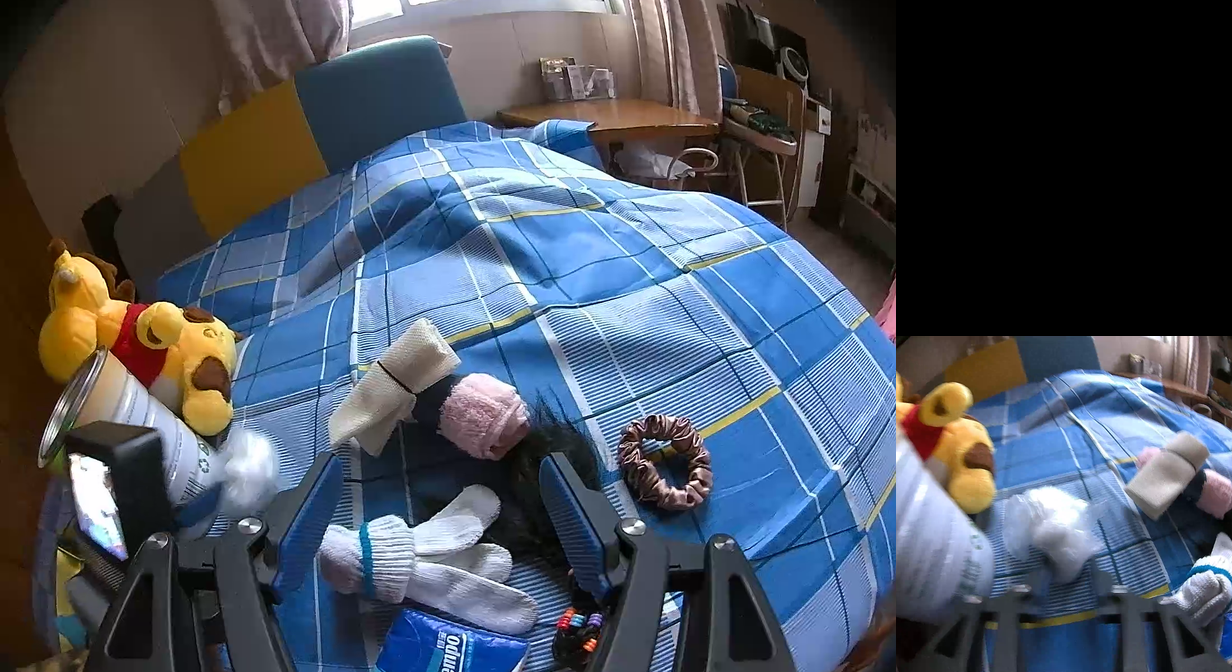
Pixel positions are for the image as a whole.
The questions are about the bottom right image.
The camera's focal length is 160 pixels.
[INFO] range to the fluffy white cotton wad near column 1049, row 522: 10 cm
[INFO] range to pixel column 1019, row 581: 12 cm
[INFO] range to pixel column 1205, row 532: 12 cm
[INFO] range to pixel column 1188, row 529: 13 cm
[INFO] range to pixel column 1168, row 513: 14 cm
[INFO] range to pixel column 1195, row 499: 13 cm
